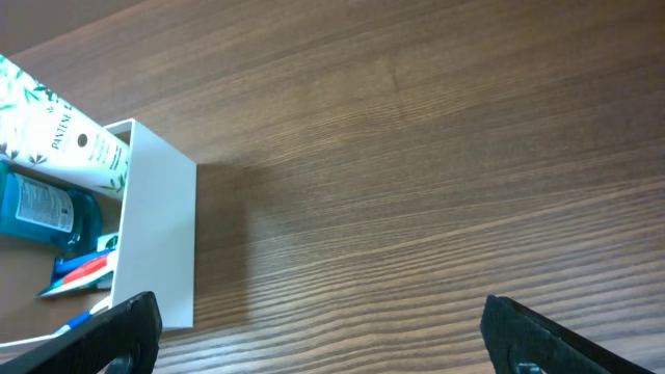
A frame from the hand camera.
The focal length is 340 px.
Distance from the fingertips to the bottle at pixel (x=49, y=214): 0.377m.
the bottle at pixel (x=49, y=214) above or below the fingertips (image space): Above.
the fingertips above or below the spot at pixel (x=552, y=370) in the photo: Above.
